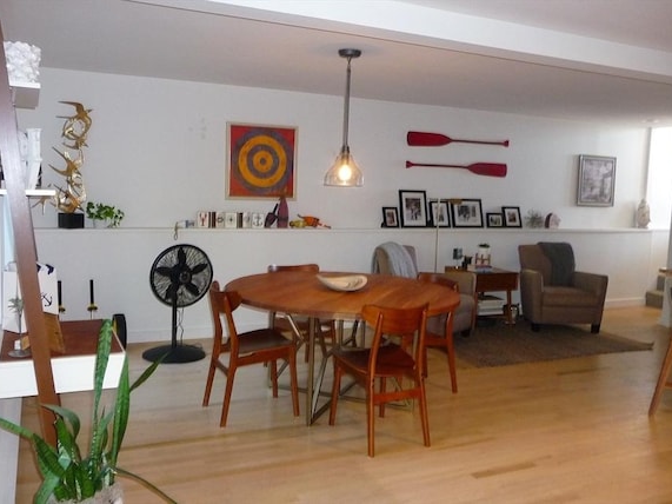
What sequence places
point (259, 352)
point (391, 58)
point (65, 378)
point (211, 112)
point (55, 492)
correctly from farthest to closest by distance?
point (211, 112)
point (391, 58)
point (259, 352)
point (65, 378)
point (55, 492)

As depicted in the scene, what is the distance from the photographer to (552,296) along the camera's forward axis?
5.79 metres

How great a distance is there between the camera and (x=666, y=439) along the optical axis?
344cm

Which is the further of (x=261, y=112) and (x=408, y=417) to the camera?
(x=261, y=112)

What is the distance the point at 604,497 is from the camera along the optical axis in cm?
276

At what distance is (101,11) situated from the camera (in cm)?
317

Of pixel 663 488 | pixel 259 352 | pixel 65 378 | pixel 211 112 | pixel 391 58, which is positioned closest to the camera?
pixel 65 378

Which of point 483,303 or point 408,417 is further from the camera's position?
point 483,303

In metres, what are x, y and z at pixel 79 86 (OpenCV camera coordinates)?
(-2.11, -1.36, 4.86)

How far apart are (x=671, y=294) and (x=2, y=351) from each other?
3.67 metres

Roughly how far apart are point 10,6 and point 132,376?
245 cm

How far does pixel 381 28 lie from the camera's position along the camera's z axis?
3.05m

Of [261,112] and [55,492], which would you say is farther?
[261,112]

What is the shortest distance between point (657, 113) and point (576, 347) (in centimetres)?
273

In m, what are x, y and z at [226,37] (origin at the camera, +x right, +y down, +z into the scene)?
(-0.68, -1.33, 3.65)

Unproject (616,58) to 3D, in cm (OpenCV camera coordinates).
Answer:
(177, -122, 377)

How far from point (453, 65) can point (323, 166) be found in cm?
190

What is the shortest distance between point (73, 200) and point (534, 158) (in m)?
5.22

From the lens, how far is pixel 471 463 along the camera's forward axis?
10.0ft

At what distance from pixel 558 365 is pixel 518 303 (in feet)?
6.00

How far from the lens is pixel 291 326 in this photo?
399 centimetres

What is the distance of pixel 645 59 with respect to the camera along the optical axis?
3872 mm

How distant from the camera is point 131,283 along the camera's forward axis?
4.99 meters
